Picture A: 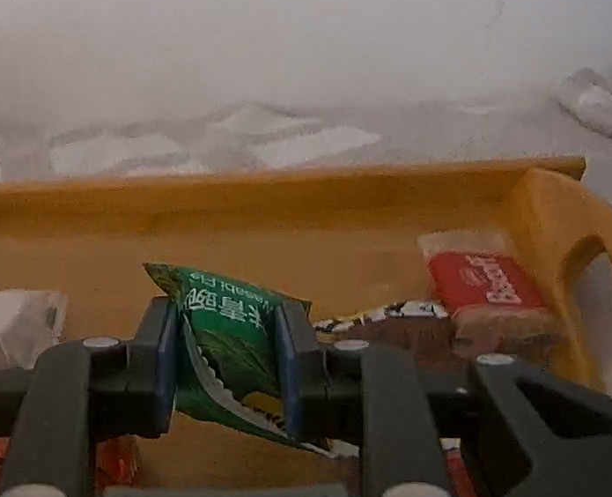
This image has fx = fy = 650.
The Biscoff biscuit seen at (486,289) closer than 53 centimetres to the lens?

yes

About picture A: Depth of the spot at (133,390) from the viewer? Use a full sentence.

From where the picture was taken, the spot at (133,390) is about 9.3 centimetres away.

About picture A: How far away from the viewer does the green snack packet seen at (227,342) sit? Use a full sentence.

Judging by eye, the green snack packet seen at (227,342) is 12.5 centimetres from the camera.

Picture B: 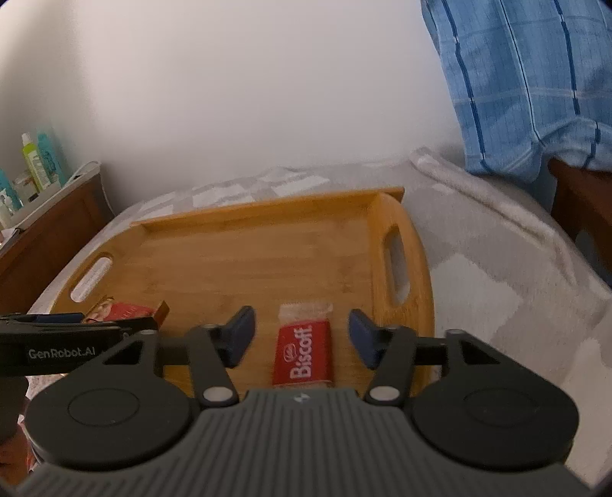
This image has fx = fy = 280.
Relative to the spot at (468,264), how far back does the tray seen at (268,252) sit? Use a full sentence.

The difference in camera distance, the tray seen at (268,252) minus the spot at (468,264), is 5.5 centimetres.

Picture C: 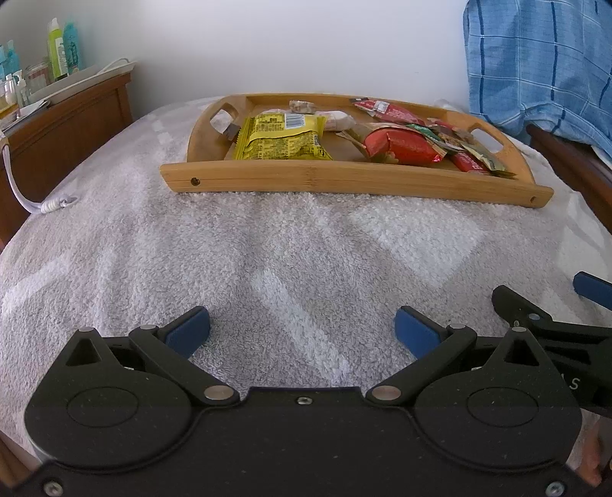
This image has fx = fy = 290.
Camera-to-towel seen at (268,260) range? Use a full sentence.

Along the camera's viewing axis, the towel seen at (268,260) is 18.2 centimetres out.

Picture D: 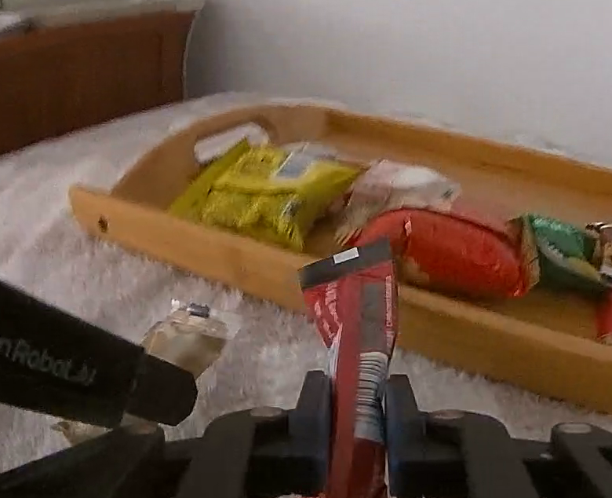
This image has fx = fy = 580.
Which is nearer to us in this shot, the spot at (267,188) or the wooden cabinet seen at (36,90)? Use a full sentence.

Between the wooden cabinet seen at (36,90) and the spot at (267,188), the nearer to the camera turns out to be the spot at (267,188).

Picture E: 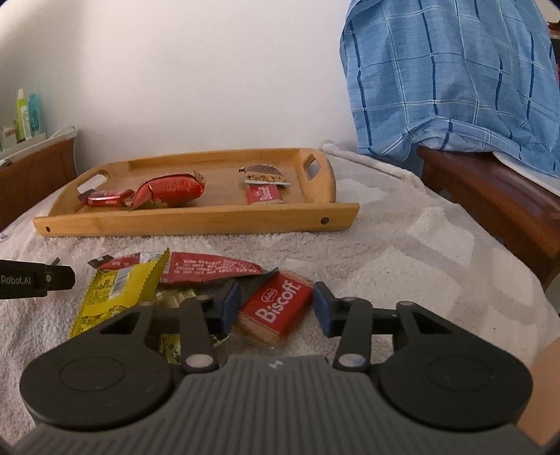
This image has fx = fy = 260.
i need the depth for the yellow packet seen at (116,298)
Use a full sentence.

The distance between the camera and the yellow packet seen at (116,298) comes out to 13.4 centimetres.

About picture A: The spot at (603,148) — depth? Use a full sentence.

Seen from the camera, the spot at (603,148) lies at a depth of 38.6 centimetres.

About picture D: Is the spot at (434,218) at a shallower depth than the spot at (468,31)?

yes

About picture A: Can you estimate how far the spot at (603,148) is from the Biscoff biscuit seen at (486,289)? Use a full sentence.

From the Biscoff biscuit seen at (486,289) to the spot at (603,148) it is 22.4 centimetres.

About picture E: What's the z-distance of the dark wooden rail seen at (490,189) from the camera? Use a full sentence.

The dark wooden rail seen at (490,189) is at a depth of 30.4 centimetres.

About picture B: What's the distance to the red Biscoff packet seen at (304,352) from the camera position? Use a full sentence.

The z-distance from the camera to the red Biscoff packet seen at (304,352) is 16.2 centimetres.

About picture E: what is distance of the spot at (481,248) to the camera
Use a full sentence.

From the lens, the spot at (481,248) is about 22.0 centimetres away.

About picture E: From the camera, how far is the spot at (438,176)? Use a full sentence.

From where the picture was taken, the spot at (438,176) is about 47.9 centimetres away.

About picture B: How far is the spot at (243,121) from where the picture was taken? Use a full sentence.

From where the picture was taken, the spot at (243,121) is about 52.3 centimetres away.

